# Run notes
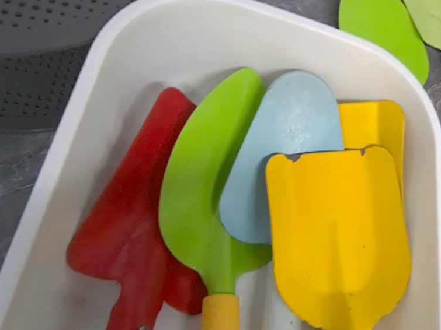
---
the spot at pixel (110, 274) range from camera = 17.8 centimetres
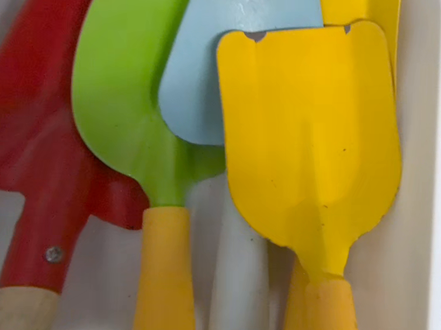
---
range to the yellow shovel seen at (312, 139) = 14.7 centimetres
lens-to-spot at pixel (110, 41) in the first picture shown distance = 17.2 centimetres
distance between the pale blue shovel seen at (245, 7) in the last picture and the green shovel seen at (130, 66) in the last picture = 4.9 centimetres
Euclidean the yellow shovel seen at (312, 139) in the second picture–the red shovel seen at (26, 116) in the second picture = 9.7 centimetres
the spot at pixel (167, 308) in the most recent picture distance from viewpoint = 15.1 centimetres
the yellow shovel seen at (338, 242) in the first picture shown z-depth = 18.3 centimetres
